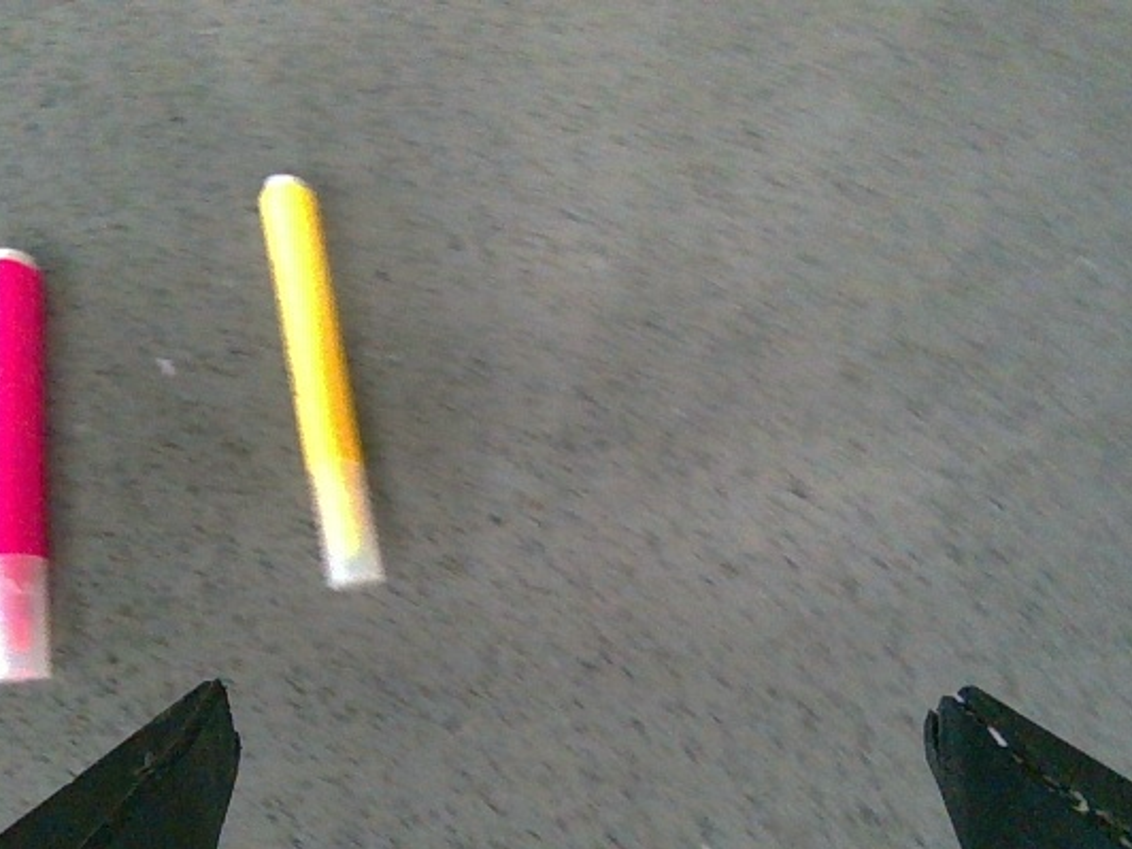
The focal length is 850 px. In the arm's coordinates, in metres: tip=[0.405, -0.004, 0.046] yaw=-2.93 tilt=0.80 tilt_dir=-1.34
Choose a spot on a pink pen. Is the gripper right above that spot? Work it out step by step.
Pink pen: at (9, 277)
Where the gripper would land: (531, 741)
Gap right in the picture ≈ -0.162 m
Gap up in the picture ≈ 0.134 m
Picture right, in the arm's axes = (cos(yaw), sin(yaw)) = (cos(-2.93), sin(-2.93)) = (-0.978, -0.210)
Picture up, in the arm's axes = (-sin(yaw), cos(yaw)) = (0.210, -0.978)
Move = gap right * picture right + gap up * picture up = -0.162 * (-0.978, -0.210) + 0.134 * (0.210, -0.978) = (0.187, -0.097) m
Target = tip + move = (0.405, -0.004) + (0.187, -0.097) = (0.592, -0.101) m
Length of the move = sqrt(0.187^2 + (-0.097)^2) = 0.211 m
Lined up (within 0.02 m)? 0.211 >= 0.02, so no
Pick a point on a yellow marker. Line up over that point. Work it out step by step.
Yellow marker: at (296, 250)
Where the gripper would land: (531, 741)
Gap right in the picture ≈ -0.075 m
Gap up in the picture ≈ 0.146 m
Picture right, in the arm's axes = (cos(yaw), sin(yaw)) = (cos(-2.93), sin(-2.93)) = (-0.978, -0.210)
Picture up, in the arm's axes = (-sin(yaw), cos(yaw)) = (0.210, -0.978)
Move = gap right * picture right + gap up * picture up = -0.075 * (-0.978, -0.210) + 0.146 * (0.210, -0.978) = (0.104, -0.127) m
Target = tip + move = (0.405, -0.004) + (0.104, -0.127) = (0.509, -0.131) m
Length of the move = sqrt(0.104^2 + (-0.127)^2) = 0.164 m
Lined up before moving (within 0.02 m)? 0.164 >= 0.02, so no
